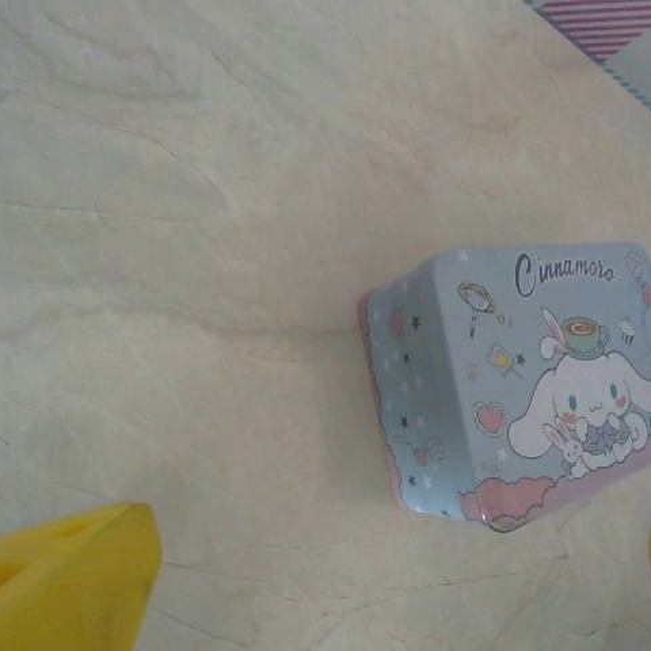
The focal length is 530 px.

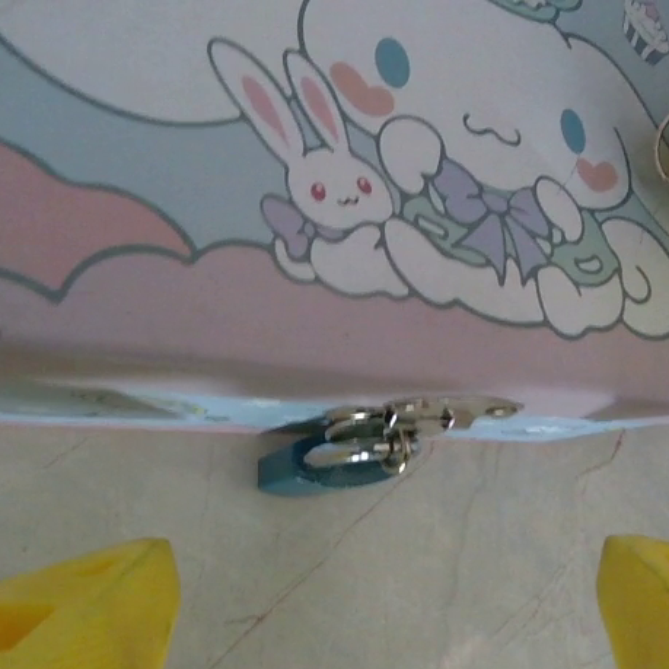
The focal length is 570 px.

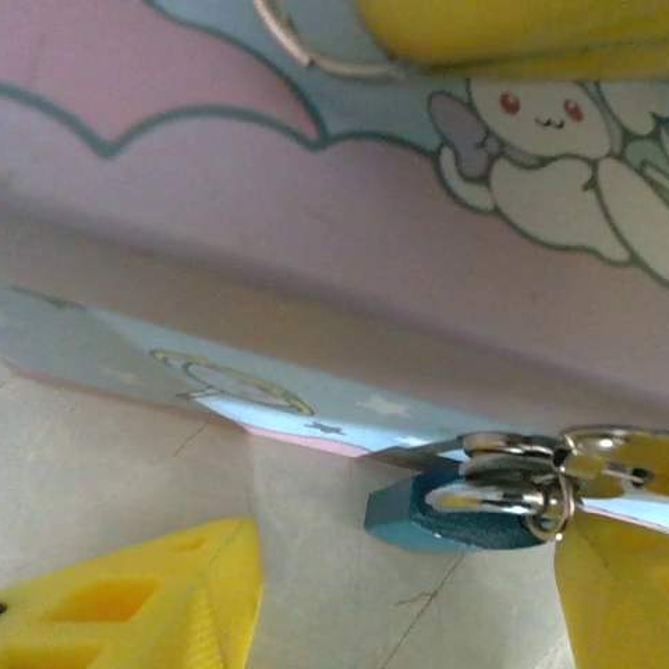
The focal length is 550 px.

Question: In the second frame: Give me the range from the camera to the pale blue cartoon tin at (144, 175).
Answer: 6 cm.

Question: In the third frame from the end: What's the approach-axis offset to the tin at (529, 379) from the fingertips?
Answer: That'd be 15 cm.

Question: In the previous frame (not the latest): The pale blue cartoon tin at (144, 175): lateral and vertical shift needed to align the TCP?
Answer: Roughly 2 cm left and 6 cm up.

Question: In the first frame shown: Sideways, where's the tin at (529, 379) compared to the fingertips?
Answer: Probably 6 cm right.

